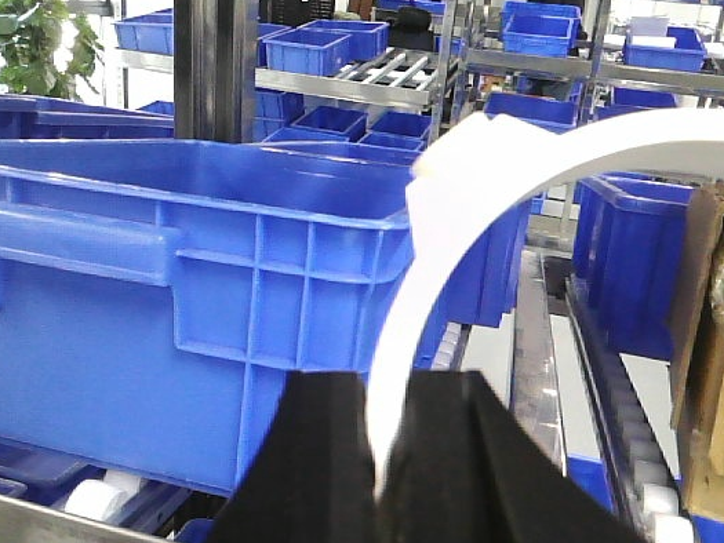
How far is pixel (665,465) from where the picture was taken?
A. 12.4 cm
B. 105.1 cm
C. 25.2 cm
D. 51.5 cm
D. 51.5 cm
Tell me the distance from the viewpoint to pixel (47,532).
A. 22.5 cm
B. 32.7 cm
B. 32.7 cm
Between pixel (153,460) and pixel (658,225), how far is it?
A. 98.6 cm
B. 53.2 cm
B. 53.2 cm
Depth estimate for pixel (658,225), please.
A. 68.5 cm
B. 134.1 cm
A. 68.5 cm
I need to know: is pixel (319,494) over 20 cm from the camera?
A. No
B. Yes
A. No
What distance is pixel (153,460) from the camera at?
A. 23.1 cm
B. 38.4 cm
B. 38.4 cm
